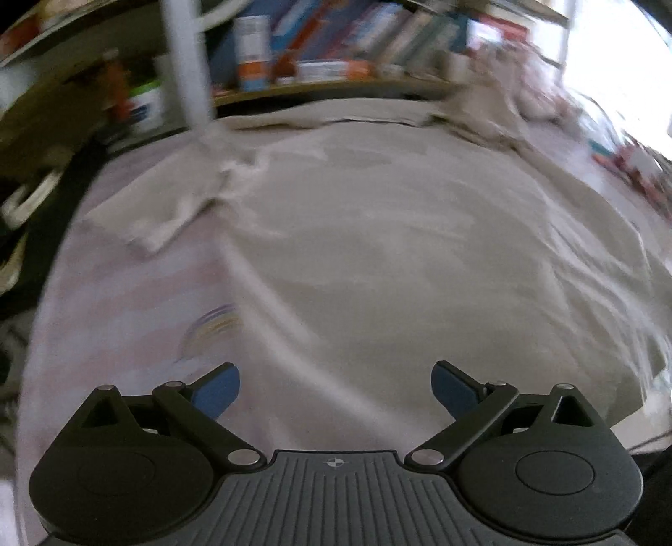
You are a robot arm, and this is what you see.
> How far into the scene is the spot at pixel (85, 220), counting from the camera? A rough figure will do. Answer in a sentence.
The camera is separated from the spot at pixel (85, 220) by 29 cm.
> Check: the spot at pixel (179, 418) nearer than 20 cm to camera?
Yes
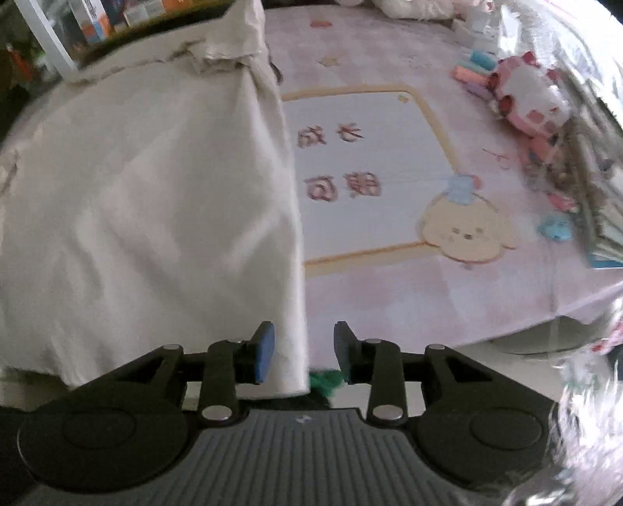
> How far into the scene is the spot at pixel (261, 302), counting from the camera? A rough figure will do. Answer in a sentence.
The camera is separated from the spot at pixel (261, 302) by 21 cm.
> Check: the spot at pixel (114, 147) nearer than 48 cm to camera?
Yes
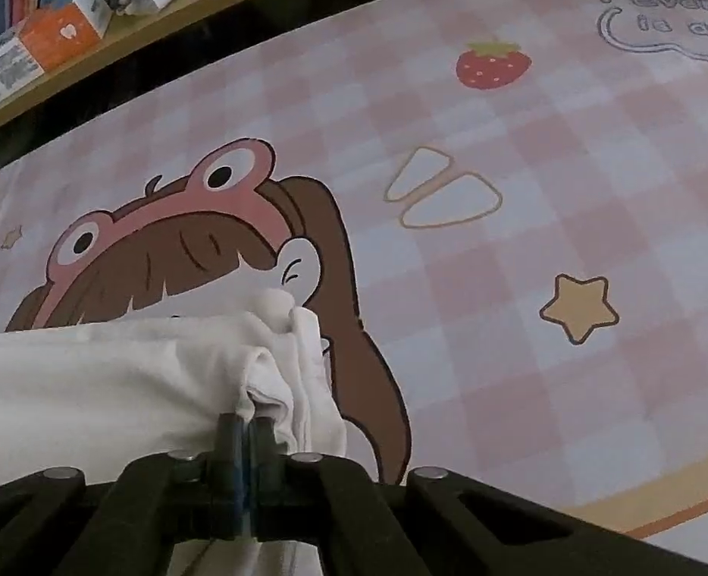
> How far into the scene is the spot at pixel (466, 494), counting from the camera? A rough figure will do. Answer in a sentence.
The camera is separated from the spot at pixel (466, 494) by 8 cm.
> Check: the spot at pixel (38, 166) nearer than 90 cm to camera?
Yes
